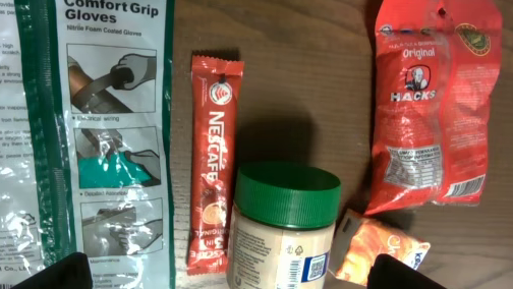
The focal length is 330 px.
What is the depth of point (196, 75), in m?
0.210
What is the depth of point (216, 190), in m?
0.227
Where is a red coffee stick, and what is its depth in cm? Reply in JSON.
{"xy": [212, 165], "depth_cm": 22.2}
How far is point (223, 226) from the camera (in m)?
0.236
